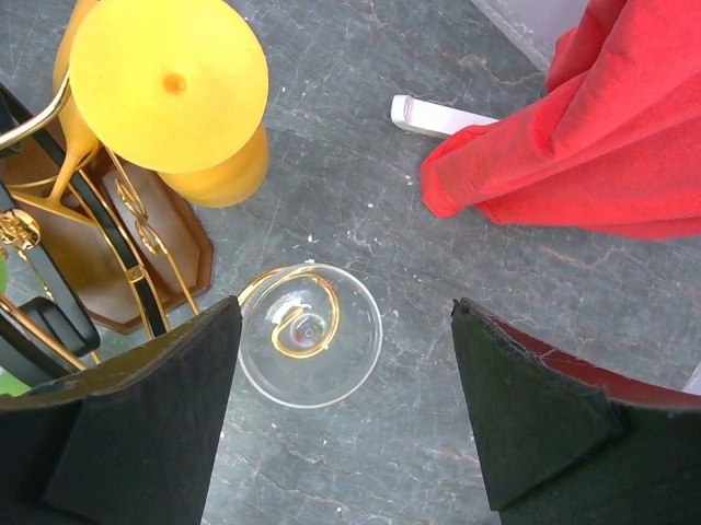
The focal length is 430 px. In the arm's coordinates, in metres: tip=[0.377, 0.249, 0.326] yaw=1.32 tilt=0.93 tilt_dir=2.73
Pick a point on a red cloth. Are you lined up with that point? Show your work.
Red cloth: at (636, 81)
Where the gripper would land if lowered straight down: (318, 300)
Offset right in the picture ≈ 0.130 m
Offset up in the picture ≈ 0.096 m
Picture right, in the arm's axes = (cos(yaw), sin(yaw)) = (cos(1.32), sin(1.32)) = (0.248, 0.969)
Picture up, in the arm's axes = (-sin(yaw), cos(yaw)) = (-0.969, 0.248)
Move = offset right * picture right + offset up * picture up = 0.130 * (0.248, 0.969) + 0.096 * (-0.969, 0.248) = (-0.061, 0.150) m
Goal = tip + move = (0.377, 0.249) + (-0.061, 0.150) = (0.316, 0.399) m
Length of the move = sqrt((-0.061)^2 + 0.150^2) = 0.162 m
Lined up (within 0.02 m)? 0.162 >= 0.02, so no
